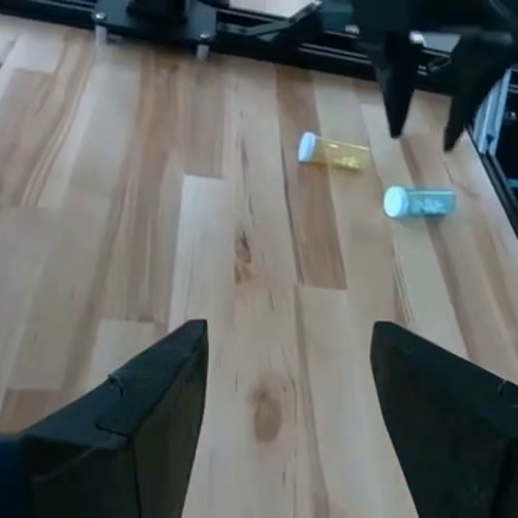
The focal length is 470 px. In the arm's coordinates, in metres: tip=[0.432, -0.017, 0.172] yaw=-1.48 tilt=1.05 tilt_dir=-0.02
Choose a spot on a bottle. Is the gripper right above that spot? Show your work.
Bottle: pixel (407, 202)
Where the gripper would land: (209, 510)
Offset right in the picture ≈ 0.153 m
Offset up in the picture ≈ 0.243 m
Picture right, in the arm's axes = (cos(yaw), sin(yaw)) = (cos(-1.48), sin(-1.48)) = (0.091, -0.996)
Picture up, in the arm's axes = (-sin(yaw), cos(yaw)) = (0.996, 0.091)
Move = offset right × picture right + offset up × picture up = 0.153 × (0.091, -0.996) + 0.243 × (0.996, 0.091) = (0.256, -0.130) m
Goal = tip + move = (0.432, -0.017) + (0.256, -0.130) = (0.688, -0.147) m
Length of the move = √(0.256² + (-0.130)²) = 0.287 m
Lined up (within 0.02 m)? 0.287 ≥ 0.02, so no
